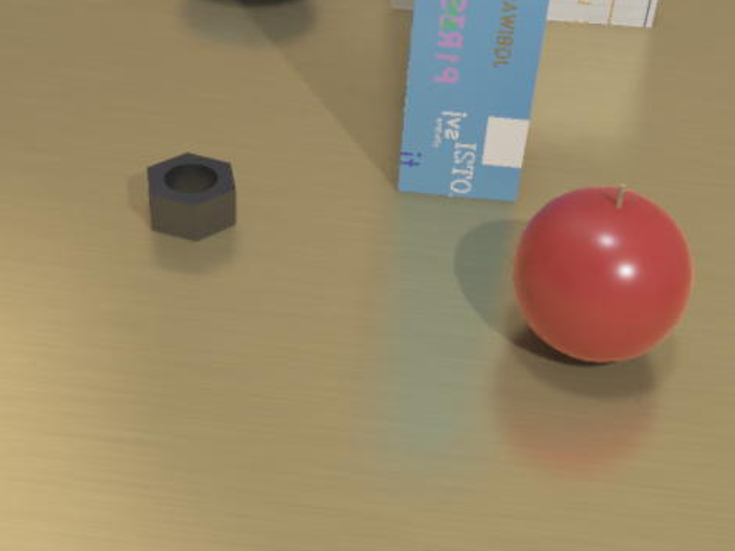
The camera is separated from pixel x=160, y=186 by 51.7 cm.
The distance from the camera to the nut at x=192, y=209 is 50.8 cm.
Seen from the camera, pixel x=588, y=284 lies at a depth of 42.7 cm.
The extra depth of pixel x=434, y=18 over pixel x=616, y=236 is 7.2 cm.
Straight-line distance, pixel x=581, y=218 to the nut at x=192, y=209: 17.8 cm.
